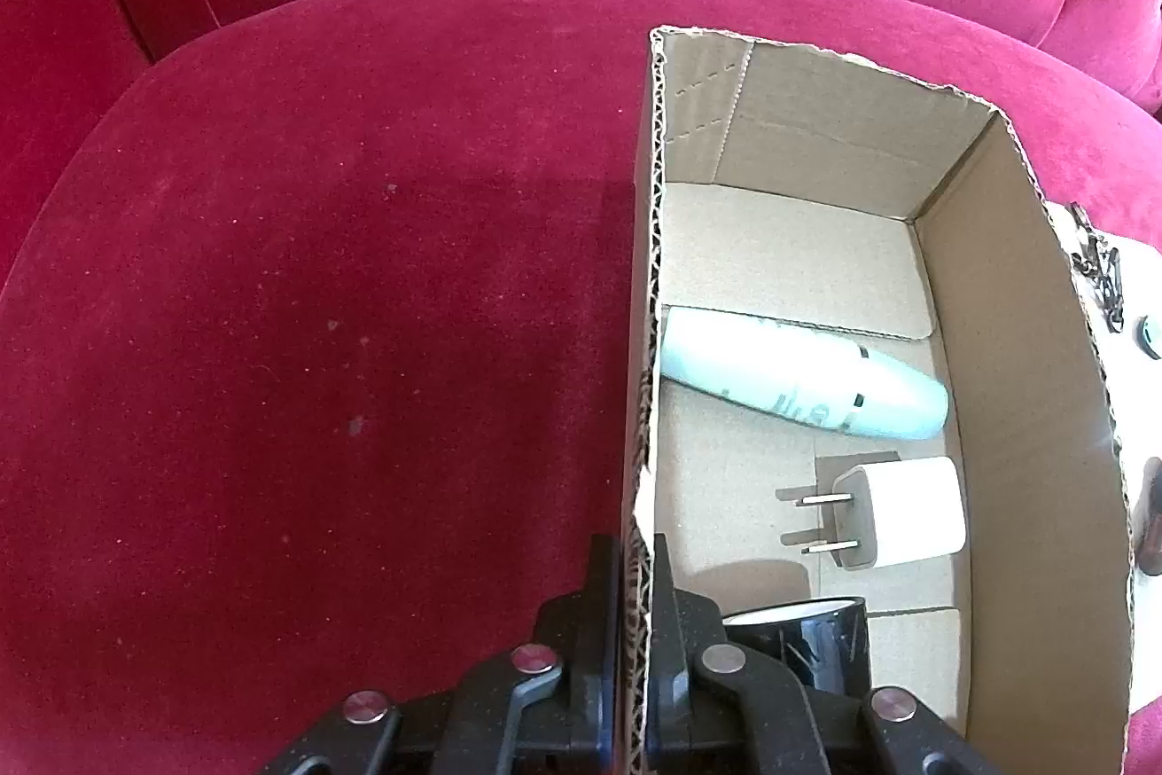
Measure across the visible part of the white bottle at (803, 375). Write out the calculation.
Real span ~ 2.5 cm
Endpoints: (794, 420), (813, 329)
Apparent span = sqrt((813 - 794)**2 + (420 - 329)**2) = 93 px
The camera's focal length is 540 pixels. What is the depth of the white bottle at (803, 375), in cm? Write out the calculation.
Depth = focal length * real span / apparent span = 540 * 2.5 / 93 = 14.5 cm
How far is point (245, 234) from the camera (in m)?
0.16
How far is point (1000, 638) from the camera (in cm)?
12.1
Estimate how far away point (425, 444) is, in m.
0.14
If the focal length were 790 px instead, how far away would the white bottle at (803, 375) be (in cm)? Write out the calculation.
Depth = focal length * real span / apparent span = 790 * 2.5 / 93 = 21.2 cm
